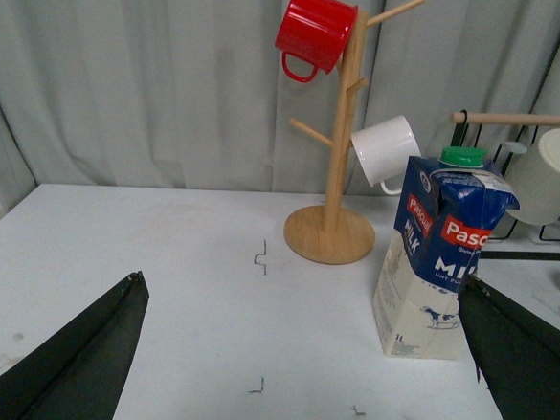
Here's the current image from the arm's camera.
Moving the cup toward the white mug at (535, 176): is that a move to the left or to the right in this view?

right

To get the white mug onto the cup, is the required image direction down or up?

up

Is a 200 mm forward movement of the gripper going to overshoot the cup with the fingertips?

no

